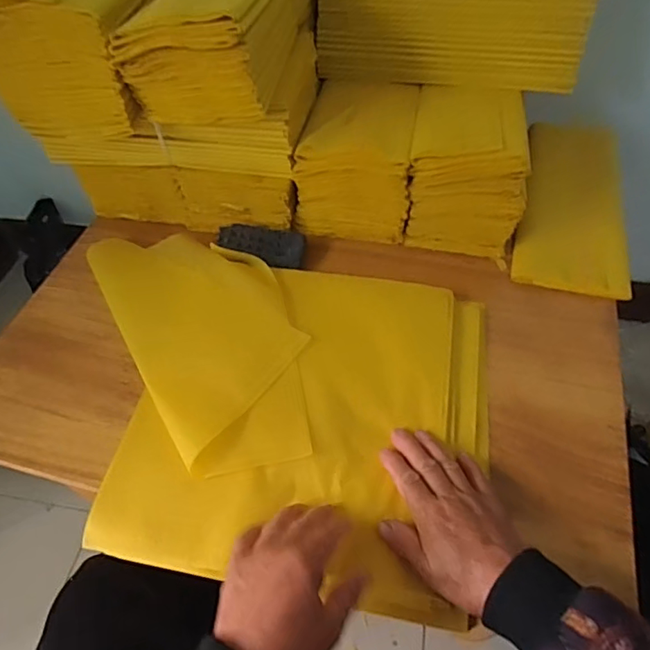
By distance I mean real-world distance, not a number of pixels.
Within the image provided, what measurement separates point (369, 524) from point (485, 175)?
0.368 meters

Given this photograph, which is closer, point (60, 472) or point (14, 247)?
point (60, 472)

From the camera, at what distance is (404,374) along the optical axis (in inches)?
19.85

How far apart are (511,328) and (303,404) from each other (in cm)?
24.2

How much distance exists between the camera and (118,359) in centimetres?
55.4

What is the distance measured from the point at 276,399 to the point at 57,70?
0.393 m

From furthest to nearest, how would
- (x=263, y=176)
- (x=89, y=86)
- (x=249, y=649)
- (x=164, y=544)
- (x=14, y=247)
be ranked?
(x=14, y=247) > (x=263, y=176) > (x=89, y=86) > (x=164, y=544) > (x=249, y=649)

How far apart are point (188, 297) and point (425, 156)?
298 millimetres

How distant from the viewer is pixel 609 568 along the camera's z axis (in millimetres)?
408

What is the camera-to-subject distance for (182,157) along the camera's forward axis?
603mm

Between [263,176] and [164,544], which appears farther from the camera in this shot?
[263,176]

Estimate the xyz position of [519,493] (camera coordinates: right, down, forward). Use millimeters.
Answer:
(173, 150, 449)

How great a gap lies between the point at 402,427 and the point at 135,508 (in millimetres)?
248

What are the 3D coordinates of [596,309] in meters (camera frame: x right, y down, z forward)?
(0.294, -0.017, 0.547)

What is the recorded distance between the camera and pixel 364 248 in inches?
25.00

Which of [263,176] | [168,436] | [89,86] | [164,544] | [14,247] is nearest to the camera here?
[164,544]

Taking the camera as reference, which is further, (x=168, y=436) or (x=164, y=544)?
(x=168, y=436)

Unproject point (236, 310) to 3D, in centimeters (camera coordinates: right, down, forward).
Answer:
(-9.6, -1.6, 54.8)

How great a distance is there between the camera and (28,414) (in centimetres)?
52.1

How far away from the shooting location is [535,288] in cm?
57.8

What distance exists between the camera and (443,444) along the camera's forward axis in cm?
46.4

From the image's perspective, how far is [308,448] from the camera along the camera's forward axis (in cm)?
45.9

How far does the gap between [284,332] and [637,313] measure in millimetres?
984
